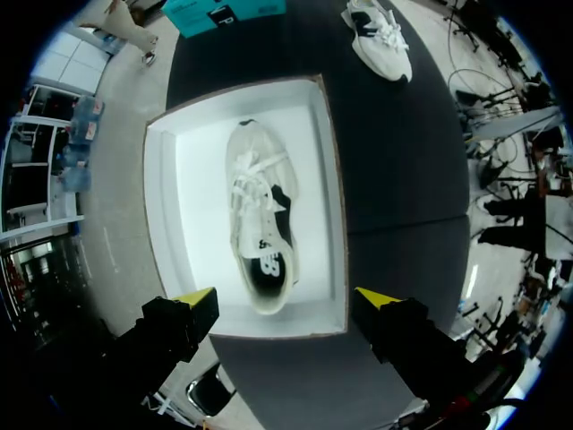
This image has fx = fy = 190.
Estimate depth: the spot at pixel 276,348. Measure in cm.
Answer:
Roughly 36.9 cm.
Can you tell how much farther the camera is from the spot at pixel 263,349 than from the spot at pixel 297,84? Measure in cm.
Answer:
The spot at pixel 263,349 sits 15.4 cm further back.
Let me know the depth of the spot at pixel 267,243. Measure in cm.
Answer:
That's 23.7 cm.
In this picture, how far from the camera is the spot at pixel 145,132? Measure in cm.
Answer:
It's 22.6 cm away.
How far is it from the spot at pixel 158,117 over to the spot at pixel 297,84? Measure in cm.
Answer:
It's about 22.9 cm.
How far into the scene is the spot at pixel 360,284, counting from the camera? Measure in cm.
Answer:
It's about 33.7 cm away.
